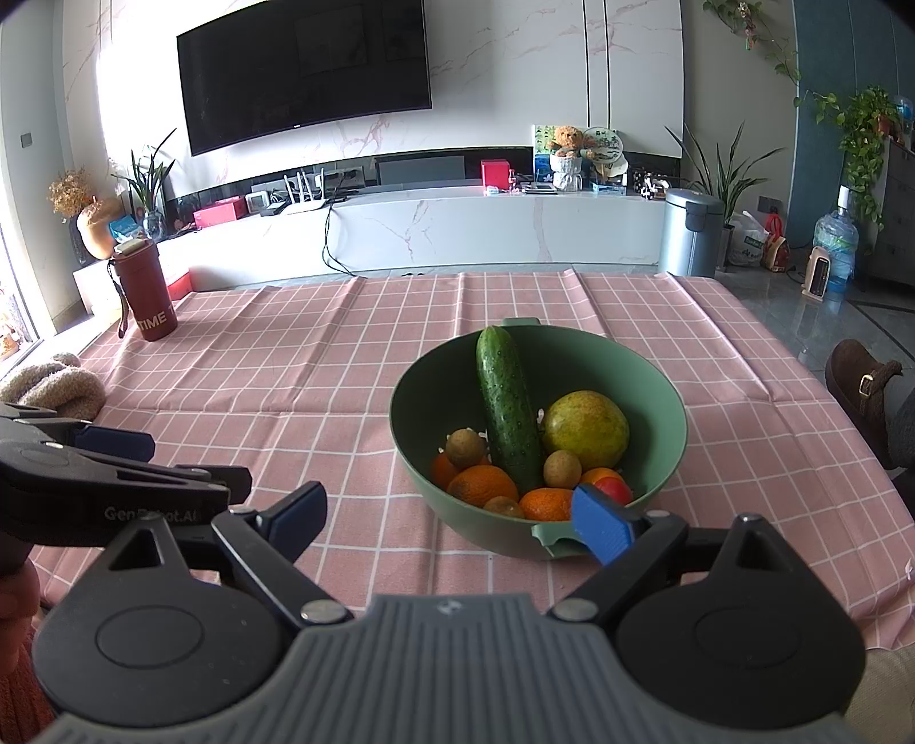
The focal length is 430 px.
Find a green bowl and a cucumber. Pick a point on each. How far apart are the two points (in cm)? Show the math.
Green bowl: at (658, 401), depth ≈ 28.2 cm
Cucumber: at (506, 407), depth ≈ 29.8 cm
Gap in the image plane ≈ 10.9 cm
Depth gap = 29.8 - 28.2 = 1.6 cm
Total distance = √(gap in the image plane² + depth gap²) = √(10.9² + 1.6²) = 11.0 cm
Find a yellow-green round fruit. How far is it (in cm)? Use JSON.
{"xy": [585, 430], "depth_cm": 28.1}
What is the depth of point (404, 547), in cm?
27.5
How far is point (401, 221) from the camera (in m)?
1.69
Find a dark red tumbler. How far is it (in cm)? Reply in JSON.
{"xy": [146, 292], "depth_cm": 53.5}
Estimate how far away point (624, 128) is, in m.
1.60
